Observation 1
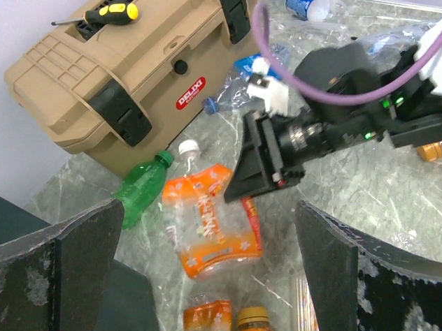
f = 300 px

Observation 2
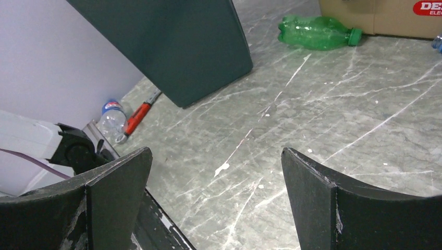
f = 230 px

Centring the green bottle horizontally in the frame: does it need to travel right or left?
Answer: Left.
